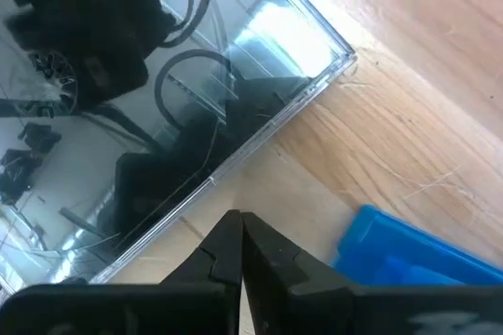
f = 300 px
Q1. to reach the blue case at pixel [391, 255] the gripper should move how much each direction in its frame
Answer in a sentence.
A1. I'd say 4.5 cm to the right, 0.2 cm down and 1.8 cm back.

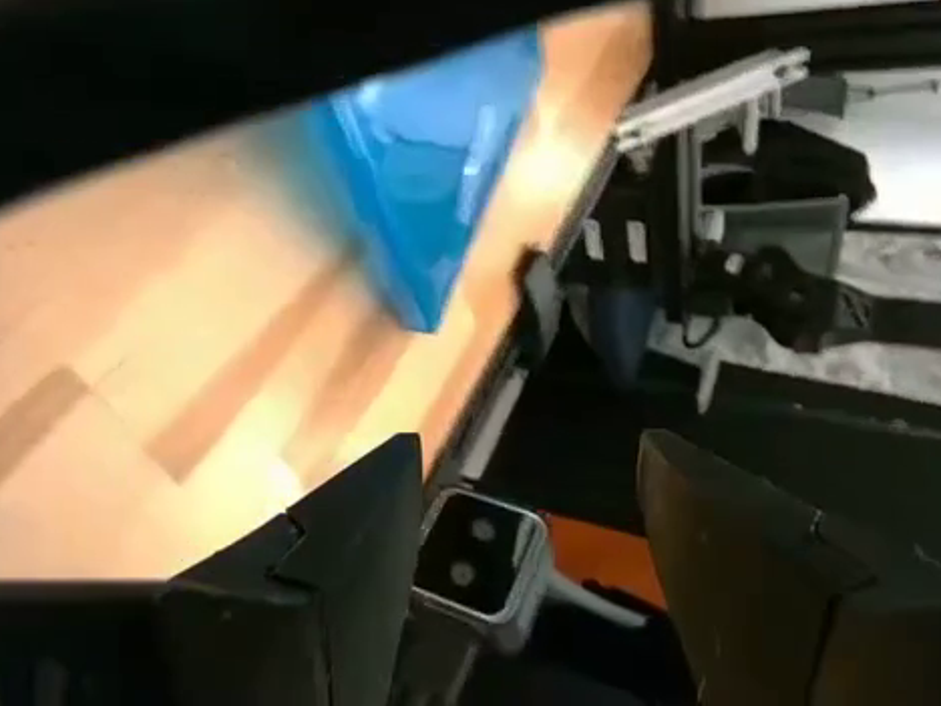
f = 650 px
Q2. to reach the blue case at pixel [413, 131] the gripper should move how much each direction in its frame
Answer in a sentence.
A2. I'd say 3.2 cm to the left, 5.0 cm up and 12.9 cm forward.

